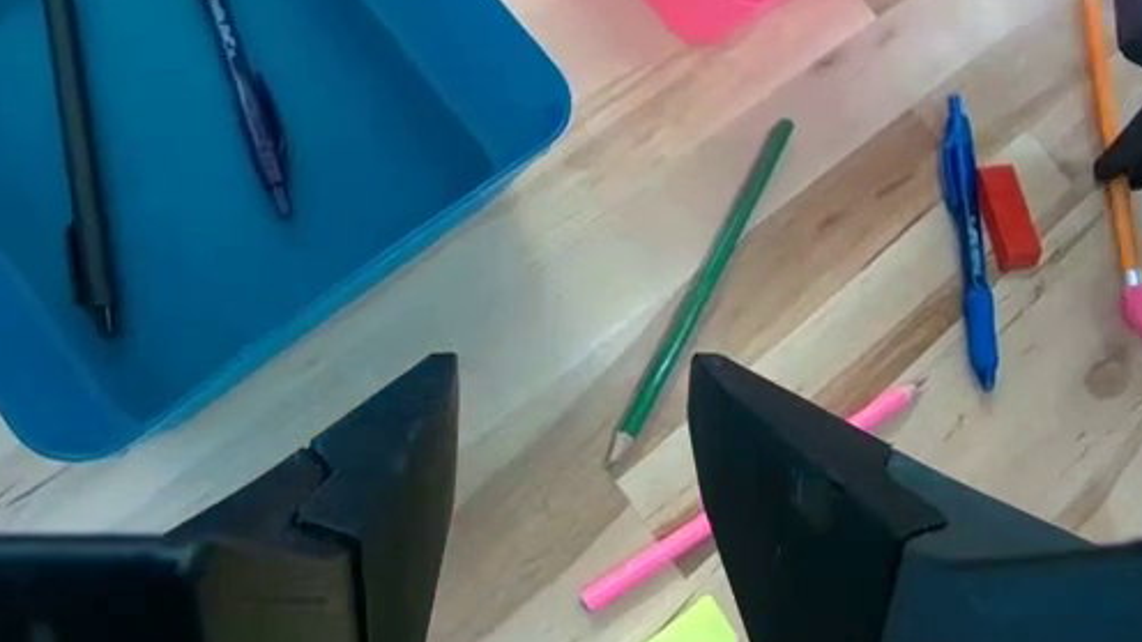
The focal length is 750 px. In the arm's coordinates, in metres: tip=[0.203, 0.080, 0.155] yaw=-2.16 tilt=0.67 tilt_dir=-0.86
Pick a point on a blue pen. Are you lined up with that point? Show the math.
Blue pen: pixel (975, 293)
Going straight down, the gripper lands at: (449, 449)
Gap right in the picture: about 0.235 m
Gap up in the picture: about 0.070 m
Picture right, in the arm's axes = (cos(yaw), sin(yaw)) = (cos(-2.16), sin(-2.16)) = (-0.556, -0.831)
Picture up, in the arm's axes = (-sin(yaw), cos(yaw)) = (0.831, -0.556)
Move = gap right * picture right + gap up * picture up = 0.235 * (-0.556, -0.831) + 0.070 * (0.831, -0.556) = (-0.072, -0.234) m
Target = tip + move = (0.203, 0.080) + (-0.072, -0.234) = (0.131, -0.154) m
Distance to move = sqrt((-0.072)^2 + (-0.234)^2) = 0.245 m
Lined up (within 0.02 m)? 0.245 >= 0.02, so no
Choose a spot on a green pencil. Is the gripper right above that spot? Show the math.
Green pencil: pixel (701, 291)
Going straight down, the gripper lands at: (449, 449)
Gap right in the picture: about 0.102 m
Gap up in the picture: about 0.065 m
Picture right, in the arm's axes = (cos(yaw), sin(yaw)) = (cos(-2.16), sin(-2.16)) = (-0.556, -0.831)
Picture up, in the arm's axes = (-sin(yaw), cos(yaw)) = (0.831, -0.556)
Move = gap right * picture right + gap up * picture up = 0.102 * (-0.556, -0.831) + 0.065 * (0.831, -0.556) = (-0.003, -0.121) m
Target = tip + move = (0.203, 0.080) + (-0.003, -0.121) = (0.200, -0.041) m
Distance to move = sqrt((-0.003)^2 + (-0.121)^2) = 0.121 m
Lined up (within 0.02 m)? 0.121 >= 0.02, so no
